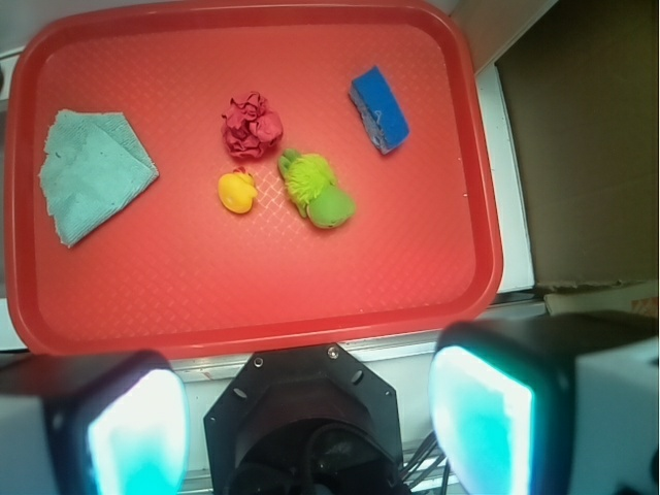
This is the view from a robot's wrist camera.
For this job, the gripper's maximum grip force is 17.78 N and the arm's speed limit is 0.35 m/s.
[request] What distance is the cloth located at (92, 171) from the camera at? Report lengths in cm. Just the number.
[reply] 25.5
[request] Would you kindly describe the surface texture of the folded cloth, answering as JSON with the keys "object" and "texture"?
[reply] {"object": "folded cloth", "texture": "fine ribbed lines"}
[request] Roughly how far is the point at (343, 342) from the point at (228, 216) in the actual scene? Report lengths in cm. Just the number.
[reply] 13.7
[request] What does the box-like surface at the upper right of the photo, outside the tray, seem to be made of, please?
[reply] It seems to be made of brown cardboard.
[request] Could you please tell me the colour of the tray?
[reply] The tray is red.
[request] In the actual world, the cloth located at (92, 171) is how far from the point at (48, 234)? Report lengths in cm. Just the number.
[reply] 6.1
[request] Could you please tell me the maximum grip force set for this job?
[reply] 17.78 N
